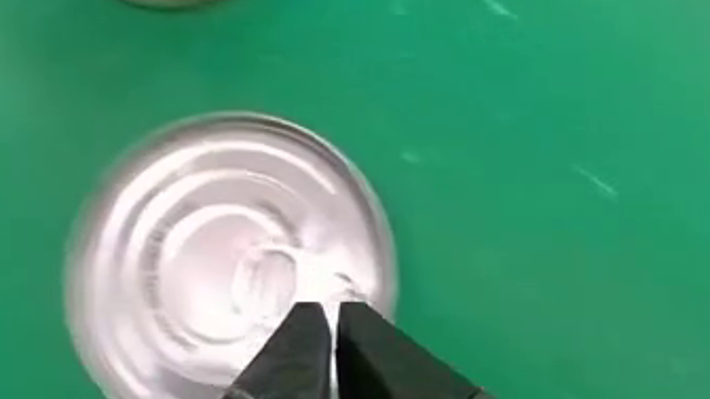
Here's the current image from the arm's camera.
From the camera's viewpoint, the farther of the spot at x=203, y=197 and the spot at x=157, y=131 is the spot at x=157, y=131.
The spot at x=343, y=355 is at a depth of 9.3 cm.
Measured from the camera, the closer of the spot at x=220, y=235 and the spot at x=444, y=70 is the spot at x=220, y=235.
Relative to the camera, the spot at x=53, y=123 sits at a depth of 22.5 cm.
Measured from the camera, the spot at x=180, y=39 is 22.6 cm away.
